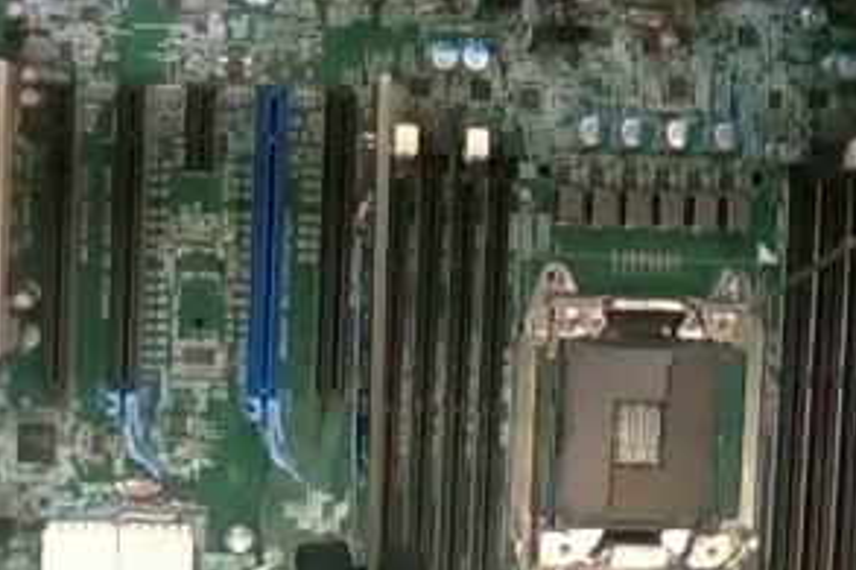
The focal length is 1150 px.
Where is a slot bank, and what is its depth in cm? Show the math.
Location: (445, 372)
Opposite edges: (387, 374), (504, 376)
Size in pixels = √((504 − 387)² + (376 − 374)²) = 117 px
Physical size ≈ 3.6 cm
Distance = focal length × physical size ÷ size in pixels = 1150 × 3.6 ÷ 117 = 35.4 cm
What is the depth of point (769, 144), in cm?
35.0
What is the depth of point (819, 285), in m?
0.35
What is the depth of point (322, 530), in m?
0.35
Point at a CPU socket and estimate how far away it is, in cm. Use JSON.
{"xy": [638, 439], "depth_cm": 35.1}
